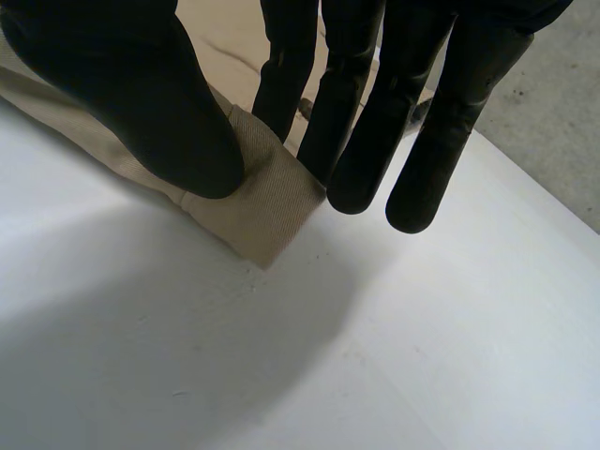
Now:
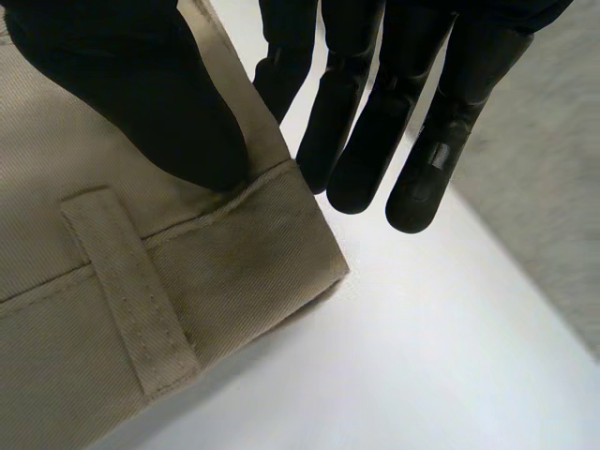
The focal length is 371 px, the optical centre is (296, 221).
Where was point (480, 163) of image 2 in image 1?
[521, 116]
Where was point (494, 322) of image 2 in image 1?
[568, 258]
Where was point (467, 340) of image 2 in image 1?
[547, 267]
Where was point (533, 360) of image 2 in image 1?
out of view
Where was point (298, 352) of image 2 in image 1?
[387, 247]
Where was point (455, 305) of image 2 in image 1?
[526, 236]
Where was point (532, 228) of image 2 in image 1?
[586, 175]
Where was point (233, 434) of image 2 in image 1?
[341, 307]
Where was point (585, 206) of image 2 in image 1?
out of view
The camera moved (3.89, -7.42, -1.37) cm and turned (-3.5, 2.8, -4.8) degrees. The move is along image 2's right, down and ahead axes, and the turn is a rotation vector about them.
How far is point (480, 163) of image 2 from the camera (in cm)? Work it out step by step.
In image 1: (521, 116)
Lens distortion: small
Corrected for the turn = (521, 116) rotated by (3.5, -2.8, 4.8) degrees = (509, 113)
Parallax in y = 113 − 163 = -50 px
Pixels from centre = 113 − 221 = -108 px
Depth = (focal length × move down − pixels from centre × move ahead) ÷ parallax = (371 × (-7.42) − (-108) × (-1.37)) ÷ (-50) = (-2752.82 − 147.96) ÷ (-50) = -2900.78 ÷ (-50) = 58.0 cm
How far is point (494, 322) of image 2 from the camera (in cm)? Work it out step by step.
In image 1: (568, 258)
Lens distortion: small
Corrected for the turn = (568, 258) rotated by (3.5, -2.8, 4.8) degrees = (537, 255)
Parallax in y = 255 − 322 = -67 px
Pixels from centre = 255 − 221 = 34 px
Depth = (focal length × move down − pixels from centre × move ahead) ÷ parallax = (371 × (-7.42) − 34 × (-1.37)) ÷ (-67) = (-2752.82 − (-46.58)) ÷ (-67) = -2706.24 ÷ (-67) = 40.4 cm
